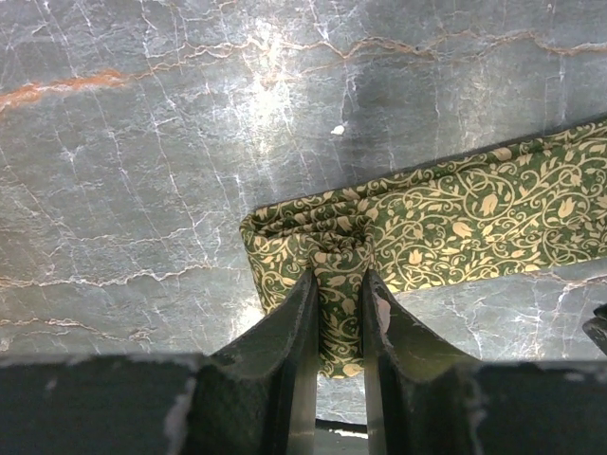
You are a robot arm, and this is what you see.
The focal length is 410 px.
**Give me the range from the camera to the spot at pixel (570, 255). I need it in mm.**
154

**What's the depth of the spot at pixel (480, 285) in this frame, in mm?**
175

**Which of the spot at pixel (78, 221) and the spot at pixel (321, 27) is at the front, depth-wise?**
spot at pixel (321, 27)

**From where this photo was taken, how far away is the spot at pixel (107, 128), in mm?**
166

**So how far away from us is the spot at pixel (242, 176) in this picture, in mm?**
167

